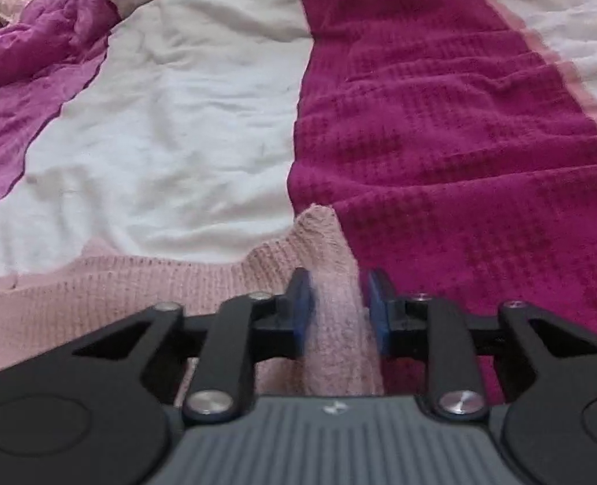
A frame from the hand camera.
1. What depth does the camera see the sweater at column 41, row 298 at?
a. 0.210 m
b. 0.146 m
a
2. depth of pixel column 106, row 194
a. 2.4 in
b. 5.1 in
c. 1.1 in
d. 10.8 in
d
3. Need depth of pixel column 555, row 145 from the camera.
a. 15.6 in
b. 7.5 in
b
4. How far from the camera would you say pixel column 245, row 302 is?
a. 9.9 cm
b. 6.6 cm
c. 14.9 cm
a
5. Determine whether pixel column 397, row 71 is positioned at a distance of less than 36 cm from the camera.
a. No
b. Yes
b
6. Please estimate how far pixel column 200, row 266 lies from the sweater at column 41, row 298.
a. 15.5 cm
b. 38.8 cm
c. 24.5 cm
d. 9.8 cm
d
